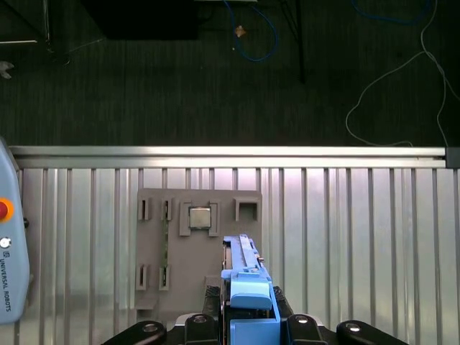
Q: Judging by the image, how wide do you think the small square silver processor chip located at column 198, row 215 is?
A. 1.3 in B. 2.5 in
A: A
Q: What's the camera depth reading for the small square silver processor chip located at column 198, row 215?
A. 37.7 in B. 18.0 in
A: B
